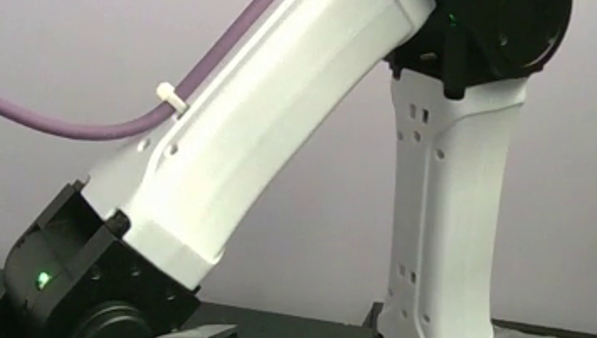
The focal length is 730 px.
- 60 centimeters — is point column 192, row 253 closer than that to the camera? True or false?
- true
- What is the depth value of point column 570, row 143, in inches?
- 30.3 inches
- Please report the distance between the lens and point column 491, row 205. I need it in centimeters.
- 43.3 centimeters
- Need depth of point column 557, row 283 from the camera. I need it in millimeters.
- 819 millimeters
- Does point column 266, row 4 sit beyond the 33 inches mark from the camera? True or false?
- false
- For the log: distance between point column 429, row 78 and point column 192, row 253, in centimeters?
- 16.6 centimeters
